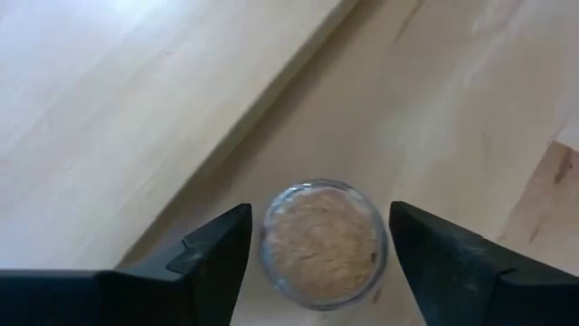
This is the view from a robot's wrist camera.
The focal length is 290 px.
Operator: What's the spatial distance between pixel (465, 265) and pixel (26, 61)?
A) 10.6 cm
B) 17.9 cm
C) 30.2 cm
Robot: B
Operator: How far are pixel (281, 137) and pixel (369, 300) from each other?
A) 8.7 cm
B) 12.6 cm
Robot: A
Operator: Which object has the greater depth, pixel (465, 265) or pixel (77, 73)?
A) pixel (465, 265)
B) pixel (77, 73)
Robot: B
Operator: what's the real distance pixel (77, 73) to pixel (563, 83)
A) 33.5 cm
B) 22.4 cm
C) 50.1 cm
Robot: B
Operator: How far from the camera would you say pixel (281, 137) is?
A) 155.2 cm
B) 32.9 cm
C) 71.5 cm
D) 15.2 cm
Robot: D
Operator: Give me the range from the camera to pixel (563, 83).
A) 30.2 cm
B) 6.8 cm
C) 3.2 cm
D) 14.3 cm
Robot: D
